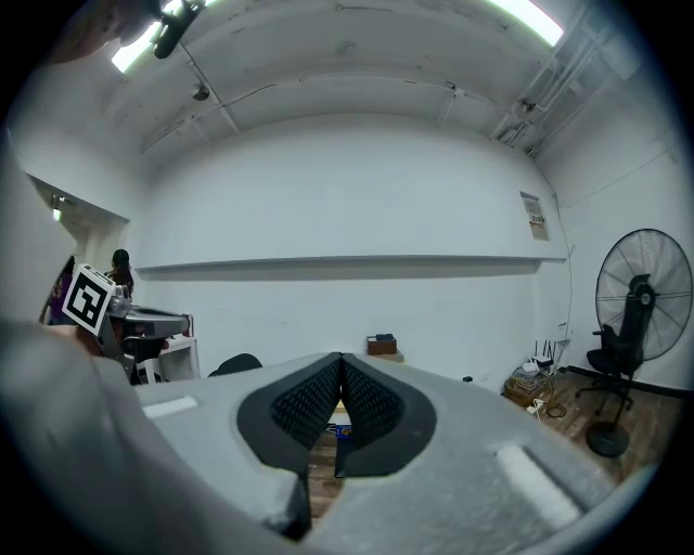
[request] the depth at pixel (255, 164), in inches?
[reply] Looks like 46.2 in.
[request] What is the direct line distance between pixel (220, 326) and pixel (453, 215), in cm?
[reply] It's about 217.4 cm.
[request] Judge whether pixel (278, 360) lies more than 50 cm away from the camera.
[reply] Yes
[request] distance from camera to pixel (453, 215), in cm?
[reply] 110.5 cm or so.
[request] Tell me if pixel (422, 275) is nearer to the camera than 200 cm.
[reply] Yes
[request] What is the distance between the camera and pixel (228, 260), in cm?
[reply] About 110.3 cm from the camera.
